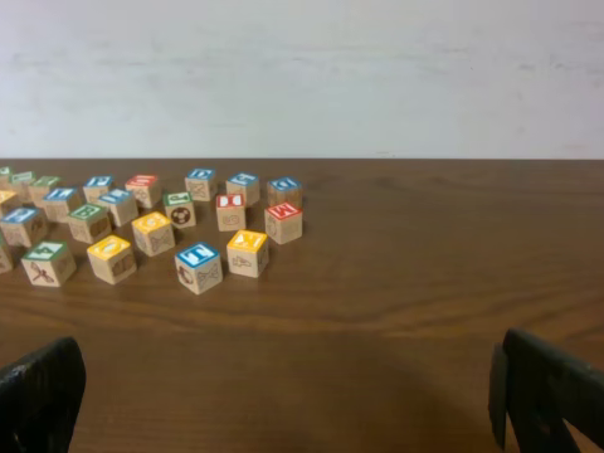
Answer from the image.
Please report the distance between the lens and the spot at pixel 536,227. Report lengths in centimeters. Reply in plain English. The distance from the camera to the spot at pixel 536,227 is 45.4 centimetres.
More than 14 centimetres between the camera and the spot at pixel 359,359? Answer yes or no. yes
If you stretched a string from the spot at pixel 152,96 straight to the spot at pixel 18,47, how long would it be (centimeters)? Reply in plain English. As the crow flies, the spot at pixel 152,96 to the spot at pixel 18,47 is 19.0 centimetres.
